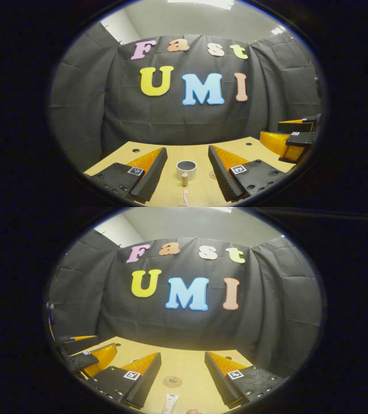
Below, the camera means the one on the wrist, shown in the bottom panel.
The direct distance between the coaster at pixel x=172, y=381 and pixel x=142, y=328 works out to 62.0 cm.
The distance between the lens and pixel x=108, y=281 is 75.8 cm.
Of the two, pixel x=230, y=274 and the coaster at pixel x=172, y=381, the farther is pixel x=230, y=274.
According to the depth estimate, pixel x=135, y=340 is 77.9 cm from the camera.
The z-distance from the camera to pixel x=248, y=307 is 67.2 cm.
